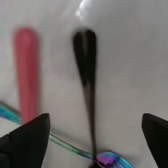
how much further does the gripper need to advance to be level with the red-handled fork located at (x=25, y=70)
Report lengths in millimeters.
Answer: 77
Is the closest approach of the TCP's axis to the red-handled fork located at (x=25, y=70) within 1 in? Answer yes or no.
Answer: No.
